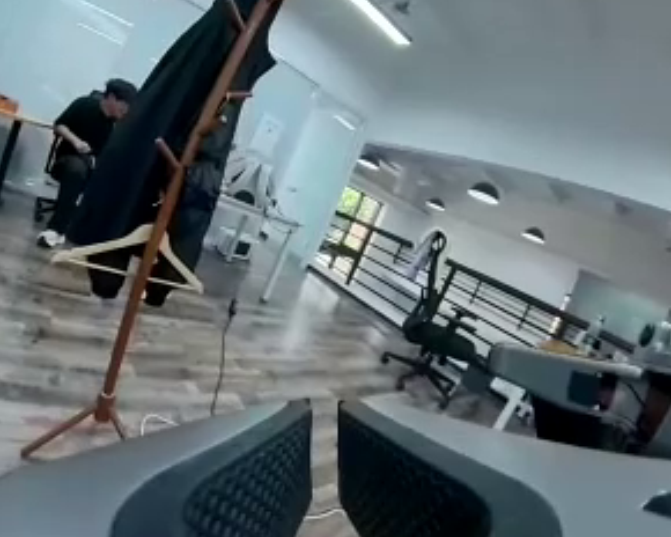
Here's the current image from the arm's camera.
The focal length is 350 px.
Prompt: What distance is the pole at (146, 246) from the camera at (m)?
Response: 0.85 m

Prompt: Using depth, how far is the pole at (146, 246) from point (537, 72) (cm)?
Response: 450 cm

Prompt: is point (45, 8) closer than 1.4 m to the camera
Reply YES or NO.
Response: NO

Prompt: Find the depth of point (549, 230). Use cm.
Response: 474 cm

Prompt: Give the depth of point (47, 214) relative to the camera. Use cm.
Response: 252 cm

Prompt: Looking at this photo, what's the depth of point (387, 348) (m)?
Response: 3.36 m

